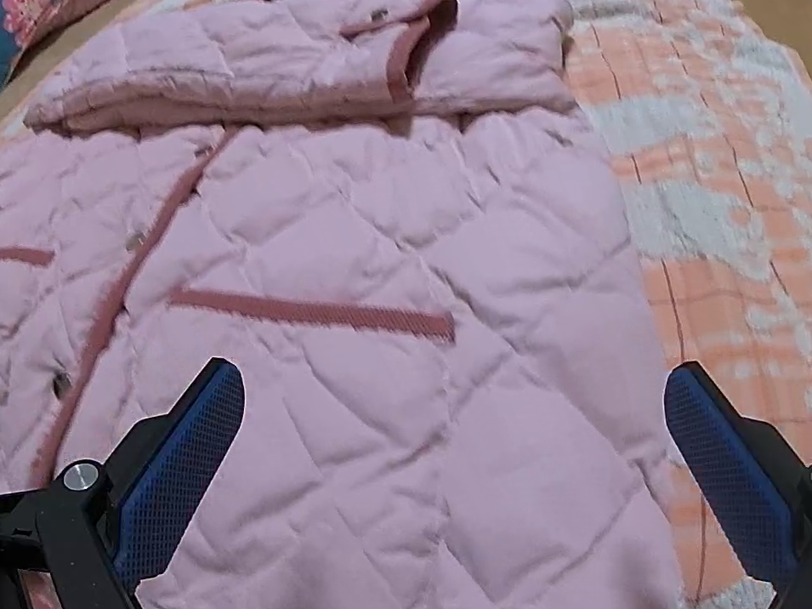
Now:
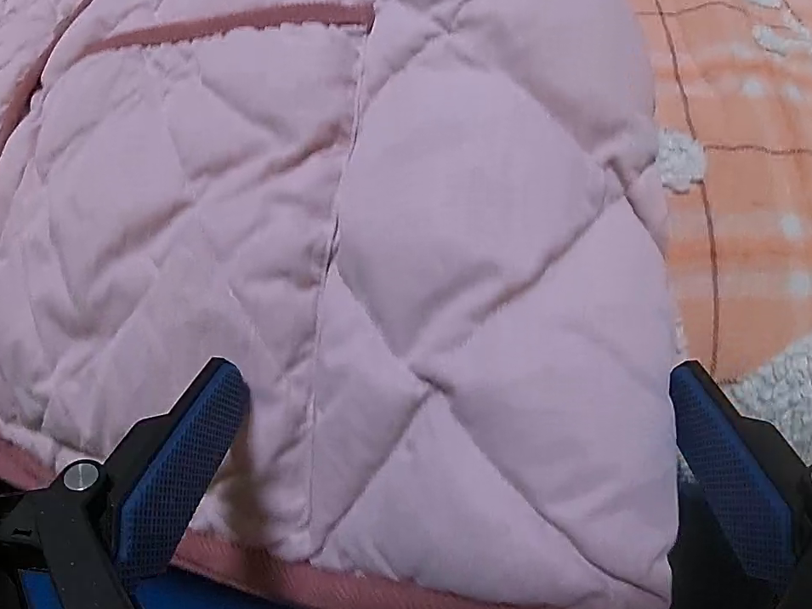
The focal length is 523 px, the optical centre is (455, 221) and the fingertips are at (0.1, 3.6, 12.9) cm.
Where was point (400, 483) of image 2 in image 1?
out of view
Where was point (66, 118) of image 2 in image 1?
[172, 370]
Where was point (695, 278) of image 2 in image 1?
[689, 529]
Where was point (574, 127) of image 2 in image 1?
[612, 436]
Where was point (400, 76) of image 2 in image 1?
[481, 391]
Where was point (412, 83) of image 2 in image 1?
[493, 399]
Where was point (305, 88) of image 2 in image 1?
[411, 401]
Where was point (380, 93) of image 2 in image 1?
[467, 404]
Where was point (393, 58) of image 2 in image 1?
[475, 374]
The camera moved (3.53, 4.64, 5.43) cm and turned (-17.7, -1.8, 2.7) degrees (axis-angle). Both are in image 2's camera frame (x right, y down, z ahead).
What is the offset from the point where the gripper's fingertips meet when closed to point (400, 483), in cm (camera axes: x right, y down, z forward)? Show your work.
Match in image 1: out of view, so can't triangulate
Depth ≈ 10.1 cm
Right of the camera ≈ -1.2 cm
Down from the camera ≈ 5.6 cm
From the fingertips = (right, down, depth) - fingertips = (-1.2, 5.6, 10.1) - (0.1, 3.6, 12.9) = (-1.3, 2.0, -2.8) cm
Between the fingers? maybe
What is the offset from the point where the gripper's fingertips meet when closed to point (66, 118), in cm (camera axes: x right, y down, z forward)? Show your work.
Match in image 1: (172, 370)
Lens distortion: too large to triangulate
Depth ≈ 16.1 cm
Right of the camera ≈ -15.3 cm
Down from the camera ≈ -4.1 cm
From the fingertips = (right, down, depth) - fingertips = (-15.3, -4.1, 16.1) - (0.1, 3.6, 12.9) = (-15.4, -7.7, 3.2) cm
Between the fingers? no
